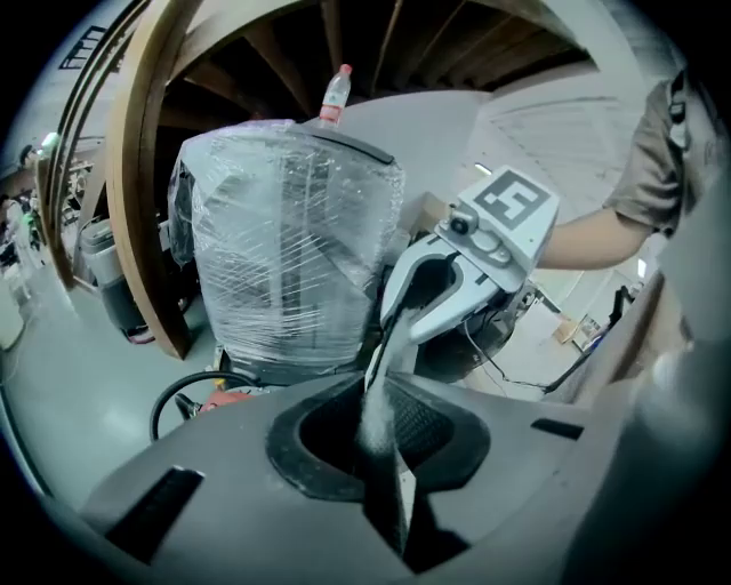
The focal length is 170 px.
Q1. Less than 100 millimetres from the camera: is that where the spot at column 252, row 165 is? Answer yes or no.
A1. no

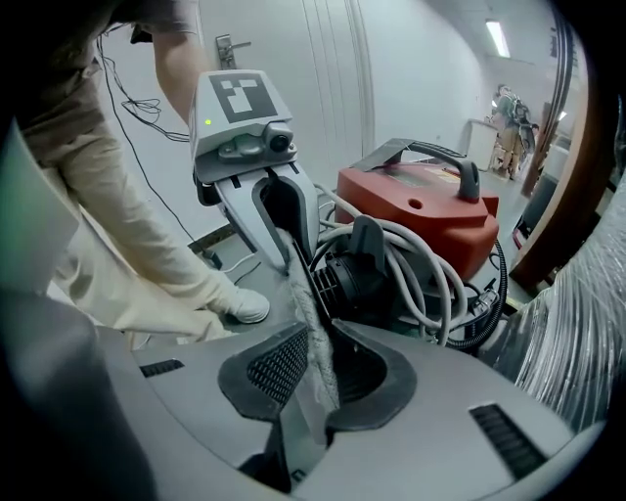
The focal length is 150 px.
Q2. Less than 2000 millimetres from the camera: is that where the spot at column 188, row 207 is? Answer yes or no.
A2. yes

